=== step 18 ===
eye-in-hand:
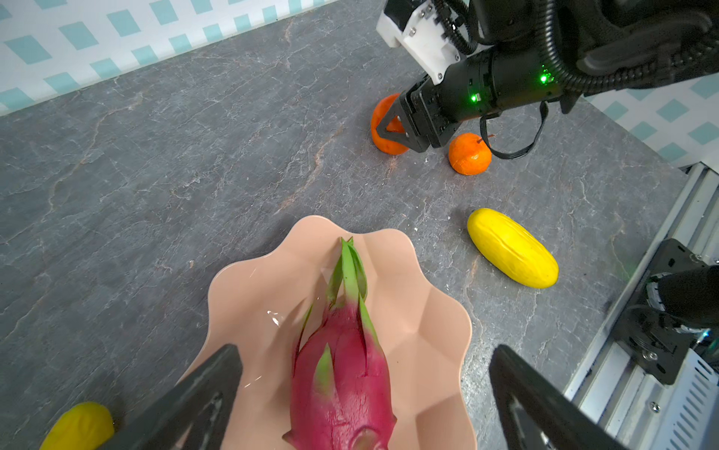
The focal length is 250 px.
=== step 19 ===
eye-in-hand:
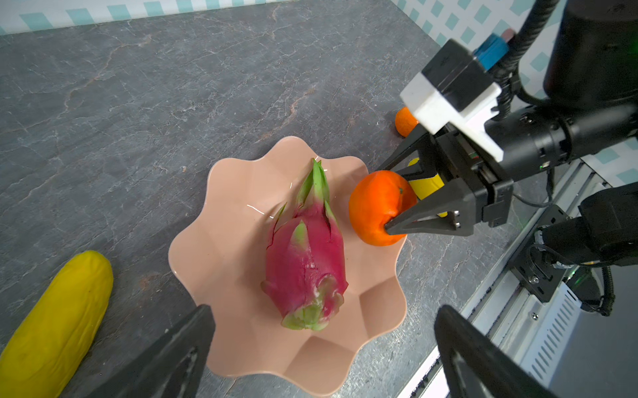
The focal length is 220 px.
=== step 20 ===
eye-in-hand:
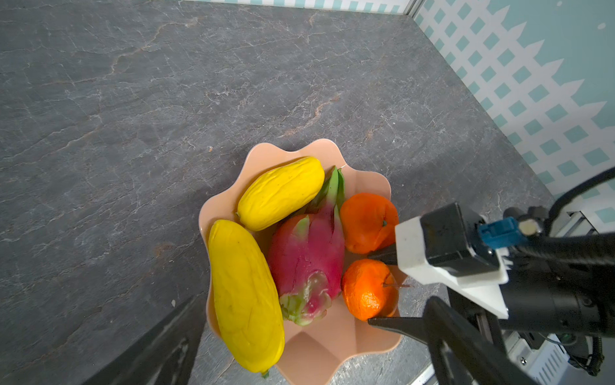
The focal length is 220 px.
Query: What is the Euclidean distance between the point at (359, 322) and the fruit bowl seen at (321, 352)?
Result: 5.4 cm
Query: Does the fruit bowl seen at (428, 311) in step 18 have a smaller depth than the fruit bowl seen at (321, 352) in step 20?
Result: no
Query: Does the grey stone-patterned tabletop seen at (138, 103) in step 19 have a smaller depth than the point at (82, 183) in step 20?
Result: no
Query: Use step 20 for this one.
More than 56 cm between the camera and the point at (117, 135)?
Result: no
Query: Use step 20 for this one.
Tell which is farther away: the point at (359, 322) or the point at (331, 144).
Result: the point at (331, 144)
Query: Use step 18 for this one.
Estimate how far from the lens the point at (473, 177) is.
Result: 39.1 cm
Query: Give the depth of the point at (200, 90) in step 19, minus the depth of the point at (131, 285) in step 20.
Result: 13.9 cm
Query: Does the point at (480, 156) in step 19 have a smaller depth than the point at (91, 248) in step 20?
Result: yes
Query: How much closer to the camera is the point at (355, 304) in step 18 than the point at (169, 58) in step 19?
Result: 16.0 cm
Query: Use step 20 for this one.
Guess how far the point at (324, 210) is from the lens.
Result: 27.2 cm
